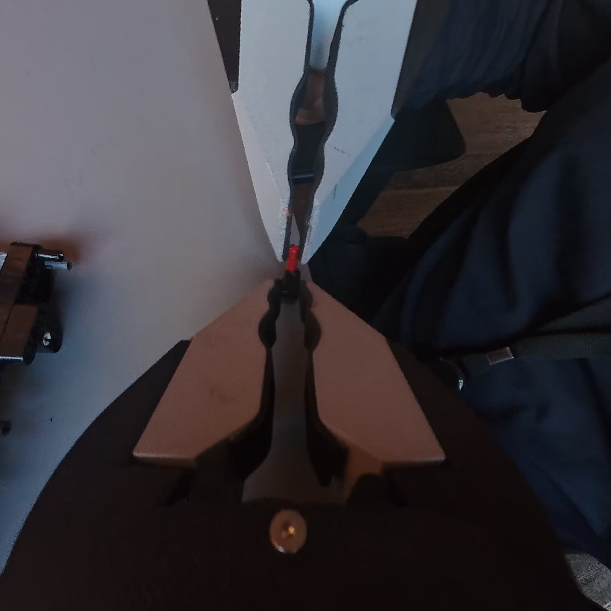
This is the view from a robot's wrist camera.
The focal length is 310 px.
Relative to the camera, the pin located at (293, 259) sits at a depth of 135 mm.
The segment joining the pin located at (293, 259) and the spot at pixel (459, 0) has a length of 249 mm.
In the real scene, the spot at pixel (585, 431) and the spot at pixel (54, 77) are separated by 358 mm, point to point.
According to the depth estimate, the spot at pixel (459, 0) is 234 mm from the camera.
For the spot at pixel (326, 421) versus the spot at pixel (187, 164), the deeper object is the spot at pixel (187, 164).
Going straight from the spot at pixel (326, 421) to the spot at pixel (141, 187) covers 151 mm.
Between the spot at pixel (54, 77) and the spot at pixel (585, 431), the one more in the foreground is the spot at pixel (54, 77).
